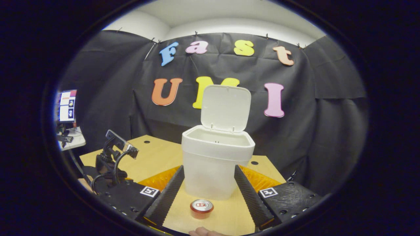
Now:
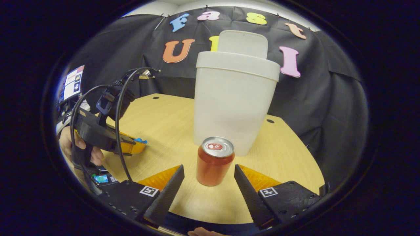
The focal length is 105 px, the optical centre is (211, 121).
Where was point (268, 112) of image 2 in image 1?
[253, 154]
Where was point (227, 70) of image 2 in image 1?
[207, 158]
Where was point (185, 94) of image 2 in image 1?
[174, 139]
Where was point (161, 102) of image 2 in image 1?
[152, 149]
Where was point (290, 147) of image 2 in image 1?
hidden
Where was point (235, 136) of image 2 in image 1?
[217, 194]
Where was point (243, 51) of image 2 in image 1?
[226, 113]
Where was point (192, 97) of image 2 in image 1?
[180, 143]
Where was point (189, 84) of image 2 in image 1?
[177, 130]
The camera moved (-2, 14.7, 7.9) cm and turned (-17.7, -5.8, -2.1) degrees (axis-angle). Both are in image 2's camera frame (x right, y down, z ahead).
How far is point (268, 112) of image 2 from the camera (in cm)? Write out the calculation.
Same point in image 1: (253, 154)
Lens distortion: too large to triangulate
Depth by eye ≈ 73.9 cm
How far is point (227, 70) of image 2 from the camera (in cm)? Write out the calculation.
Same point in image 1: (207, 158)
Lens distortion: too large to triangulate
Depth by eye ≈ 19.8 cm
